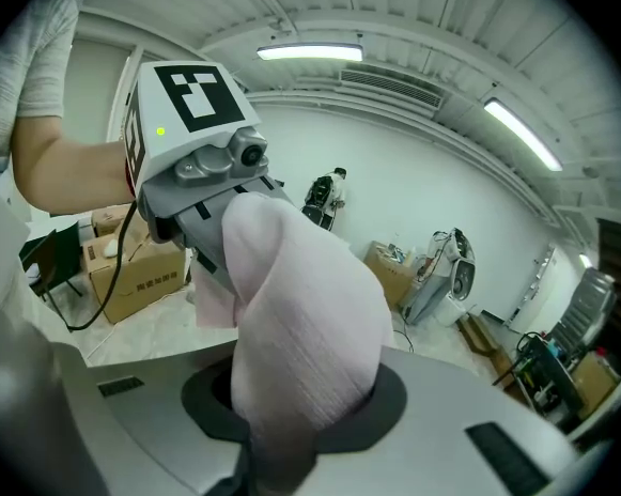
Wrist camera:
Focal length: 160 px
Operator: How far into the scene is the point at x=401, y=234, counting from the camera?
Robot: 2.58 m
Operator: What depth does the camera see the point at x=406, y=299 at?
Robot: 2.03 m
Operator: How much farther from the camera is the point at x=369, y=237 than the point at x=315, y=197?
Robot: 0.69 m
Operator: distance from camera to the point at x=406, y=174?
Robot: 2.31 m
